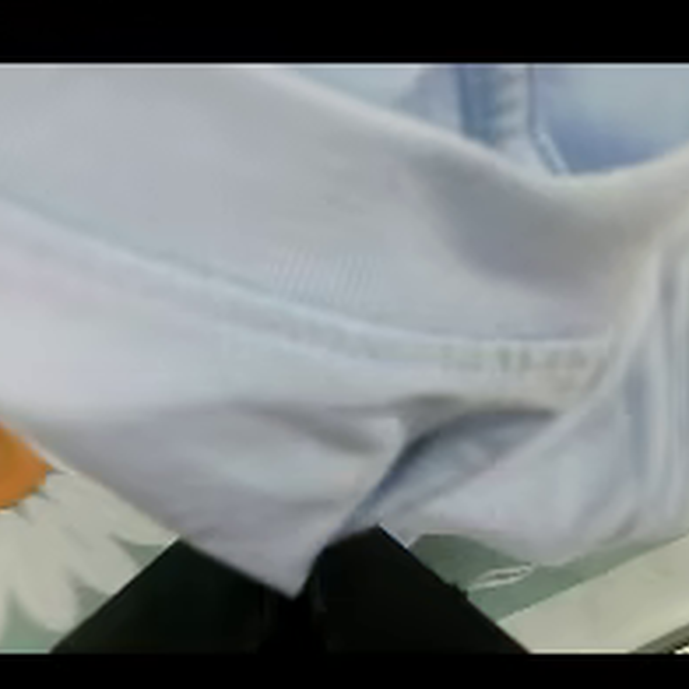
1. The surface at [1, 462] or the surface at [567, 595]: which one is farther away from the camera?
surface at [567, 595]
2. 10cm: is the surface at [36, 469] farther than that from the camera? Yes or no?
Yes
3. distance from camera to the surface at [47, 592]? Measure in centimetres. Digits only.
21.5
